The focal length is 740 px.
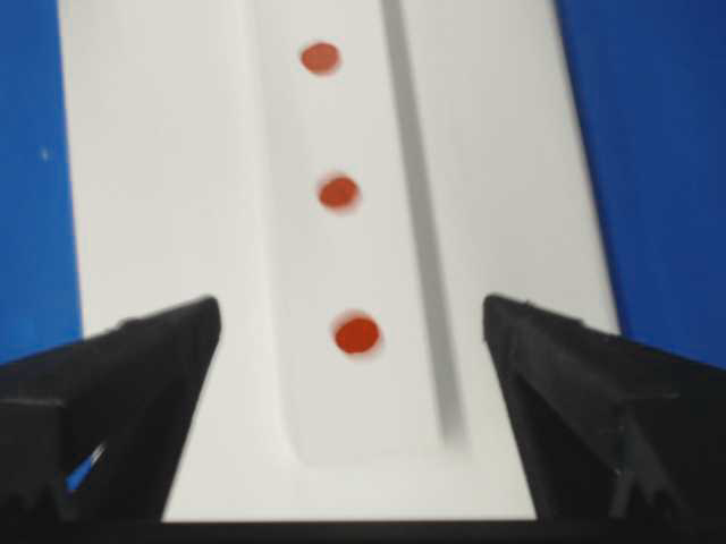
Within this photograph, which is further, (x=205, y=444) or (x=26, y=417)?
(x=205, y=444)

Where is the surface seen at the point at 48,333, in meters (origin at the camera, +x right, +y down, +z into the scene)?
(-0.132, 0.022, 0.314)

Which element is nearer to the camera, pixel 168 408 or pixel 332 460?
pixel 168 408

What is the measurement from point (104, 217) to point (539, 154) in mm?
194

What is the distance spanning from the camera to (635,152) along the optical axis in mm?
332

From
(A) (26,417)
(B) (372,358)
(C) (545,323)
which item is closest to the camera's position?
(A) (26,417)

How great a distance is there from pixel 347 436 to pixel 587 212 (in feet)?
0.468

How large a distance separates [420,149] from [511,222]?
5.2 centimetres

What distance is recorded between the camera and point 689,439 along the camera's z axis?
81 mm

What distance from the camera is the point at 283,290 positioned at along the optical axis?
30.5 centimetres

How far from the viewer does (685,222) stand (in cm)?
32.5

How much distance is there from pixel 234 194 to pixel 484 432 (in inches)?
5.79

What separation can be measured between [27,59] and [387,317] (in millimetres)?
208

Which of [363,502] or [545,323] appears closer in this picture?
[545,323]

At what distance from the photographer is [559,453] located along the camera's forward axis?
12.6 cm

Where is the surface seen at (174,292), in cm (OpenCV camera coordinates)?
(-7.8, 0.4, 31.3)

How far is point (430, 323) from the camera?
0.309 metres

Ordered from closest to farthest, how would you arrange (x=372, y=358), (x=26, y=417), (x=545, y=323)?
(x=26, y=417)
(x=545, y=323)
(x=372, y=358)

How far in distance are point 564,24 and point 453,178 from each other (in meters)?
0.096

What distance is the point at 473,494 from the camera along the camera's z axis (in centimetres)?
29.9

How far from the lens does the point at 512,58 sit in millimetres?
340

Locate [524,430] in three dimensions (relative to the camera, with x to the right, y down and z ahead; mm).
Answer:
(31, 27, 136)

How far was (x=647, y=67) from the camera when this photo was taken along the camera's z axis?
340mm
